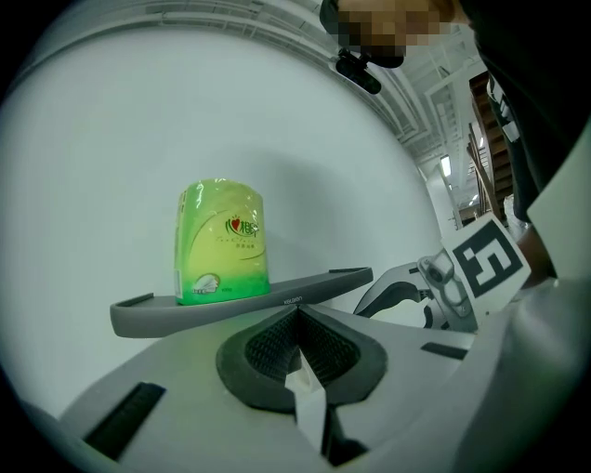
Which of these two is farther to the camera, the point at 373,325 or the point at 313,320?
the point at 313,320

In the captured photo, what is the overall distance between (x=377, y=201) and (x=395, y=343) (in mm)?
527

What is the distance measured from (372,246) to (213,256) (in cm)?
39.4

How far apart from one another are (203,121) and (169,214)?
0.20m

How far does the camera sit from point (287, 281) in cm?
20.2

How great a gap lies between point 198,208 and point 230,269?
0.06 meters

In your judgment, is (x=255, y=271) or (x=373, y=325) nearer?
(x=373, y=325)

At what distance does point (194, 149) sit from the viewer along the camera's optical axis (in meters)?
0.18

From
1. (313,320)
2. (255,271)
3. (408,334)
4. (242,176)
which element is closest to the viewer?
(408,334)

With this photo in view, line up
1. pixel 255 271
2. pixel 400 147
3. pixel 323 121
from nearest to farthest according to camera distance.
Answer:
pixel 255 271
pixel 323 121
pixel 400 147

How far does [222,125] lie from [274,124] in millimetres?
131

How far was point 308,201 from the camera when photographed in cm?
28.1

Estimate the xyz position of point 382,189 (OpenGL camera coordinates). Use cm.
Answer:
(37.1, 20.3, -52.7)

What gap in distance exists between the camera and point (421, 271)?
13.4 cm

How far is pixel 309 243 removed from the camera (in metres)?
0.26

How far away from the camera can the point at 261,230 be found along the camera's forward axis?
13.4 centimetres

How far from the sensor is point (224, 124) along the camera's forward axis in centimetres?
22.1

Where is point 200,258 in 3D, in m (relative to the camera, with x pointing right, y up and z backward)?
(-0.070, -0.017, -0.092)

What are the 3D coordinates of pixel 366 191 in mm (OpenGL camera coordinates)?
(241, 152, -434)

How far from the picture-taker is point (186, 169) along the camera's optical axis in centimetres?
17.2

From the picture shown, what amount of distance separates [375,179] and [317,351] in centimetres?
62.6

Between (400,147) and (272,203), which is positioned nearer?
(272,203)

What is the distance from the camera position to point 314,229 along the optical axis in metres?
0.27
